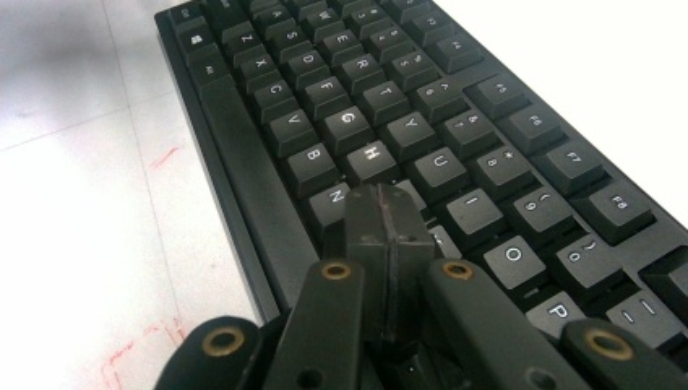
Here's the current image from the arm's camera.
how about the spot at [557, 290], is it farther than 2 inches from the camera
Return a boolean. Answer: true
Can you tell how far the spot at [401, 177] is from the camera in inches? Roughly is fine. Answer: about 5 inches
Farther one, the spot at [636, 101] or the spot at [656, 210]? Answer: the spot at [636, 101]
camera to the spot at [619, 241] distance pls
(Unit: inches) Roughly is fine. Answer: about 4 inches
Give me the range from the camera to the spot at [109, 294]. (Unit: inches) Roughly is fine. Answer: about 5 inches
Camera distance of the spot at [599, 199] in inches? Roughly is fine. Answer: about 4 inches
